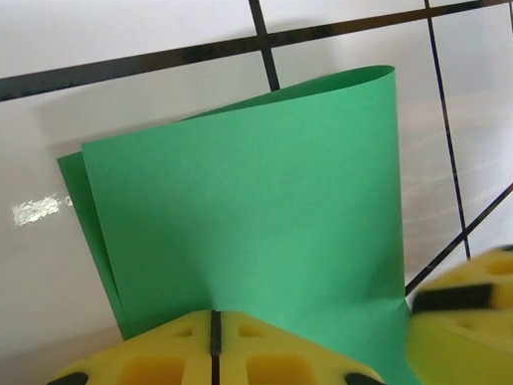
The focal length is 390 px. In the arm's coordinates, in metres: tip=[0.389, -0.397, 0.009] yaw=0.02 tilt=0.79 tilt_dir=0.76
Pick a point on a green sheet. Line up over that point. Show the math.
Green sheet: pixel (255, 206)
Going straight down, the gripper lands at: (207, 326)
Error right in the picture ≈ 0.007 m
Error up in the picture ≈ 0.030 m
Picture right, in the arm's axes = (cos(yaw), sin(yaw)) = (cos(0.02), sin(0.02)) = (1.000, 0.020)
Picture up, in the arm's axes = (-sin(yaw), cos(yaw)) = (-0.020, 1.000)
Move = error right × picture right + error up × picture up = 0.007 × (1.000, 0.020) + 0.030 × (-0.020, 1.000) = (0.006, 0.030) m
Target = tip + move = (0.389, -0.397) + (0.006, 0.030) = (0.395, -0.367) m
Distance to move = √(0.006² + 0.030²) = 0.031 m
Already lined up (within 0.02 m)? 0.031 ≥ 0.02, so no
